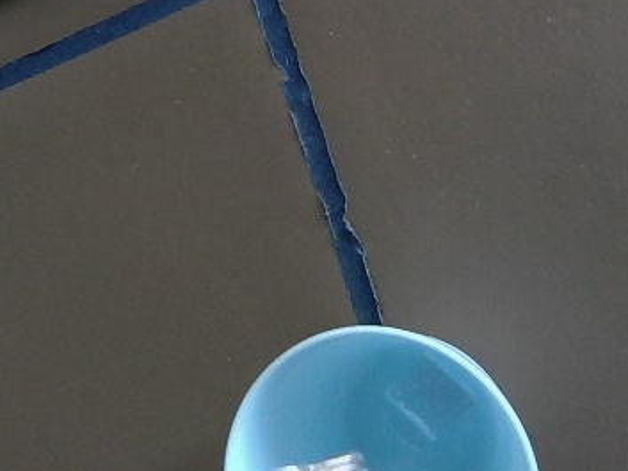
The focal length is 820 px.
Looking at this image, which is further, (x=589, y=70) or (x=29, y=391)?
(x=29, y=391)

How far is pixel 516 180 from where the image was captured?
0.914 feet

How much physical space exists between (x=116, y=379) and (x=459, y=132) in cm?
15.8

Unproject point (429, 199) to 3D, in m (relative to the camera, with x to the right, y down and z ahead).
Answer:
(0.040, -0.012, 0.286)

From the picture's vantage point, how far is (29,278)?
12.84 inches

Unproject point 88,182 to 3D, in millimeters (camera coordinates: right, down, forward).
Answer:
(-89, -21, 320)

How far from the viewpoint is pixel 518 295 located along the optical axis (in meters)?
0.28

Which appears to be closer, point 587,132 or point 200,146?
point 587,132

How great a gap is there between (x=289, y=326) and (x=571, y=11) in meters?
0.14

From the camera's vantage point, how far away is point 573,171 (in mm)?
274

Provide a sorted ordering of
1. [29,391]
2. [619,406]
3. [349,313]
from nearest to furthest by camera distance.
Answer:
[619,406] → [349,313] → [29,391]

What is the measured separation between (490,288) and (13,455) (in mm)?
195

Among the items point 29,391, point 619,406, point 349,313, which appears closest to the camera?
point 619,406

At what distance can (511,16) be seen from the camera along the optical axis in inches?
11.00

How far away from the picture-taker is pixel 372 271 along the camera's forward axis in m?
0.29

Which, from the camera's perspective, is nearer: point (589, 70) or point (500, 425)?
point (500, 425)

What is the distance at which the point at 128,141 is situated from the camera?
316 mm

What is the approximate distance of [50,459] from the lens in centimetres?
32.2

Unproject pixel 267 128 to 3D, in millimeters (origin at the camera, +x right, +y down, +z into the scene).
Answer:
(-17, -39, 301)

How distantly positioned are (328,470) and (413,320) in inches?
4.75

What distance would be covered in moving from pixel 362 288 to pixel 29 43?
0.17 m

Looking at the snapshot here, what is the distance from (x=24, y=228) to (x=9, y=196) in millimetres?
15

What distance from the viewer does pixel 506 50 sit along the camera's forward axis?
11.01 inches
